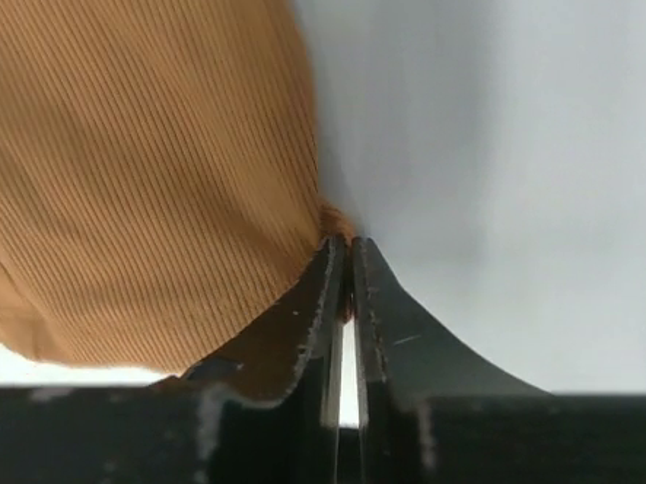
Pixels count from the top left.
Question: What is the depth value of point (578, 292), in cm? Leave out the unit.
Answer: 15.1

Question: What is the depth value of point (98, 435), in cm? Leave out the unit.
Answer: 3.3

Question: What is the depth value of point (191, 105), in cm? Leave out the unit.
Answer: 14.7

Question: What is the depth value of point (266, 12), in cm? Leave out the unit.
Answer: 13.8

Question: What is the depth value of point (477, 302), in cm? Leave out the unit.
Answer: 16.0

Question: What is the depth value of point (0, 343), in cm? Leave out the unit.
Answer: 20.6

